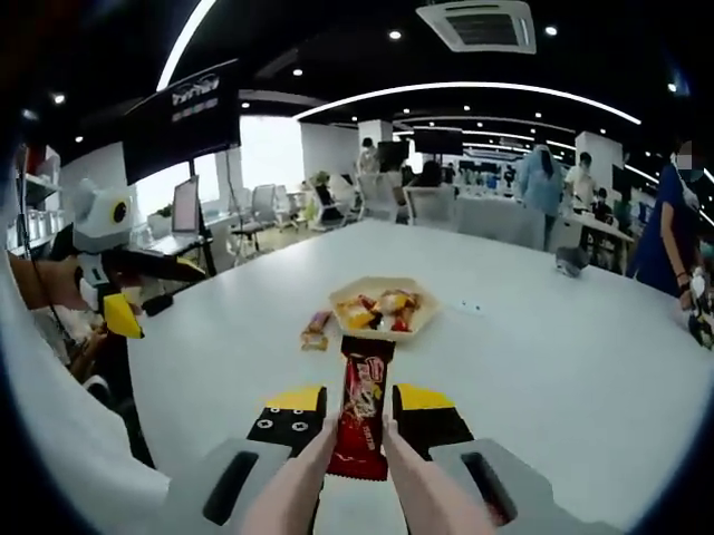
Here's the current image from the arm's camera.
[request] What distance separates the point at (295, 383) from the camera?
[reply] 1.0 ft
[request] is the point at (468, 159) further away than 9 ft from cam
[reply] yes
[request] Distance of the point at (456, 140) from camera < 3 ft?
[reply] no
[request] The point at (278, 202) or the point at (368, 191): which one is nearer the camera?
[reply] the point at (368, 191)
[request] how far away is the point at (258, 182) from the camera in this shot
[reply] 15.1 ft
[request] Distance between the point at (368, 191) and the point at (456, 140) please
[reply] 4.2 ft
